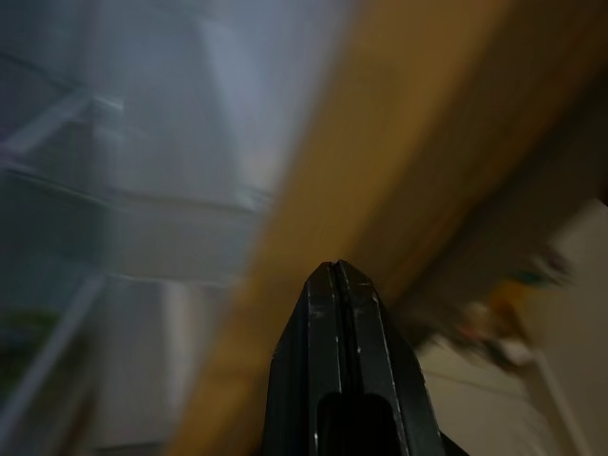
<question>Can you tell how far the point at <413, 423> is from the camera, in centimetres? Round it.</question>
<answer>6 cm or so.</answer>
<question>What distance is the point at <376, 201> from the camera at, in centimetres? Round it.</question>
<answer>Estimated at 10 cm.</answer>
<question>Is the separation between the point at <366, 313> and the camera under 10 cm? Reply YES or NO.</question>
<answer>YES.</answer>
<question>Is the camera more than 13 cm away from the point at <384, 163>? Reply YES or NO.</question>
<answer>NO.</answer>
